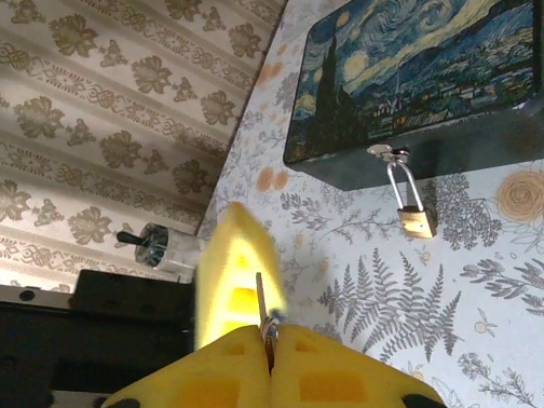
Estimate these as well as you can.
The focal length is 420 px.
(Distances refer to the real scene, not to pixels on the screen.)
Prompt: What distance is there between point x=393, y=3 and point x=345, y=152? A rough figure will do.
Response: 0.14m

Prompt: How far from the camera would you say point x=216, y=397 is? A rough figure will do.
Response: 0.07m

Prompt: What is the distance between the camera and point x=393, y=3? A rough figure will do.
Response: 0.37m

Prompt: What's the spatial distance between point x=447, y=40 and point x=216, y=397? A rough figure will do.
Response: 0.32m

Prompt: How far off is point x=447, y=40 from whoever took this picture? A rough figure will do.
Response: 0.31m

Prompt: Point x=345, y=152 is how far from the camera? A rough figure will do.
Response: 0.37m

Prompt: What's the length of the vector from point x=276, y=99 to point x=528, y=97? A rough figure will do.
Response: 0.45m

